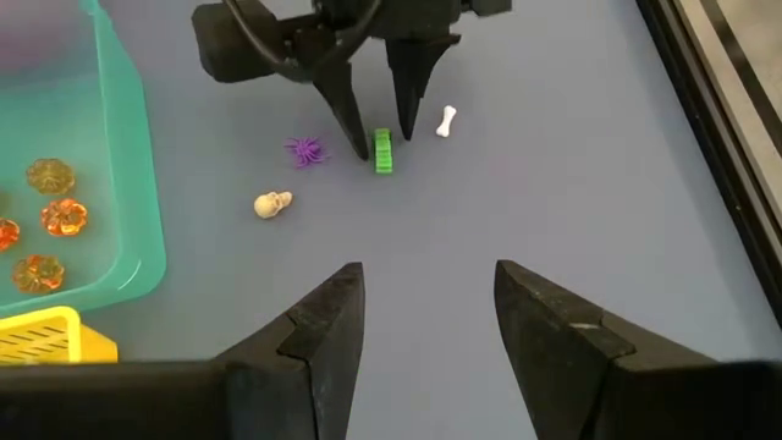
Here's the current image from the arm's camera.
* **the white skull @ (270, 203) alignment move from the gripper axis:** 8.7 cm to the left, 2.4 cm down.
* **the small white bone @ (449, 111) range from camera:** 29.3 cm.
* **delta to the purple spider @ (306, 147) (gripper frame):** 6.9 cm to the left, 0.6 cm up, 18.5 cm forward.
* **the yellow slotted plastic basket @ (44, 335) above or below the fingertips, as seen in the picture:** Below.
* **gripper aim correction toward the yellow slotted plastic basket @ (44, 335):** 18.4 cm to the left, 6.8 cm down.
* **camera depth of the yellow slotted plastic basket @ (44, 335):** 19.8 cm.
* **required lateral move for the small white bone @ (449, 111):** Right.
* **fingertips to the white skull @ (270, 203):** 17.4 cm.
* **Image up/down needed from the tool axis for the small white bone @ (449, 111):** Up.
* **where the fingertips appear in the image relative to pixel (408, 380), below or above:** Above.
